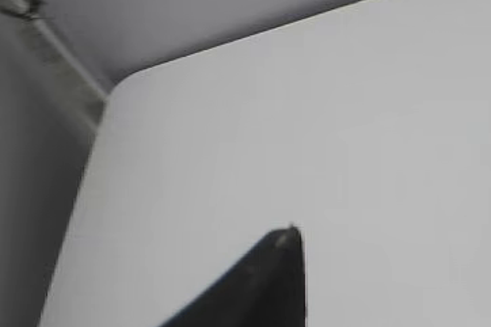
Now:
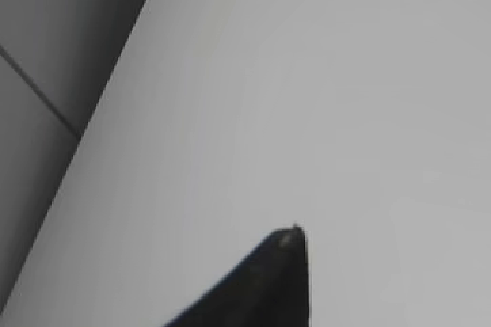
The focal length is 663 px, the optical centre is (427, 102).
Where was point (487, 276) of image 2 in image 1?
out of view
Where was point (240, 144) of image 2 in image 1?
out of view
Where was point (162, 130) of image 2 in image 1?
out of view
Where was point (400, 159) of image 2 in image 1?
out of view
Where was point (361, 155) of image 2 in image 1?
out of view
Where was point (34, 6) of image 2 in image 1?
out of view
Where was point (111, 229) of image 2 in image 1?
out of view
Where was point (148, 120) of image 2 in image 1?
out of view
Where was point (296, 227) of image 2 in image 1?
on the gripper
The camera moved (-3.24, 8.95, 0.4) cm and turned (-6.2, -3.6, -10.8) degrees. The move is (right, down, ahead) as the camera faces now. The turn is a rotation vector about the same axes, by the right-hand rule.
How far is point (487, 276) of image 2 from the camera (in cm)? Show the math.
Same point in image 1: out of view, so can't triangulate
Depth by eye ≈ 35.5 cm
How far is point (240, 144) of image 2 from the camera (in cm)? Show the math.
Same point in image 1: out of view, so can't triangulate
Depth by eye ≈ 44.6 cm
